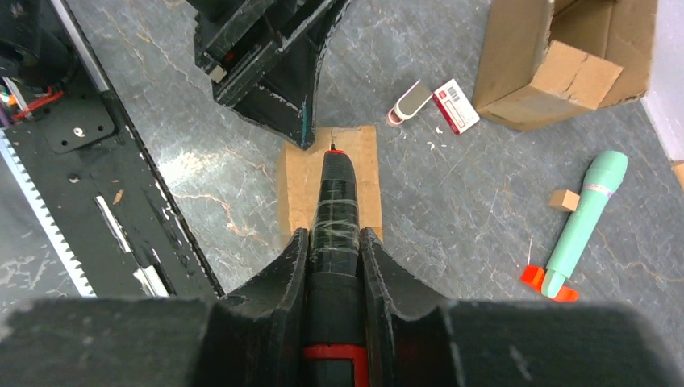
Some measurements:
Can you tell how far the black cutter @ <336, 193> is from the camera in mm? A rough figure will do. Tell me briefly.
Approximately 140mm.
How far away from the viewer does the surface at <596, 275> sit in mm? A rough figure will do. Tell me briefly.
Somewhere near 531mm.
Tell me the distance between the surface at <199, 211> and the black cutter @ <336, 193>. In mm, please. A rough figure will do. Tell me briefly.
approx 327mm
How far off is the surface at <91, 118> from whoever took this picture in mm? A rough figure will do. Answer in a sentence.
That's 393mm.
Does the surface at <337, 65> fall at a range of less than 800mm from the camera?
yes
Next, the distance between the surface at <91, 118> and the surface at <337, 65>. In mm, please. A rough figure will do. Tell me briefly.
~301mm
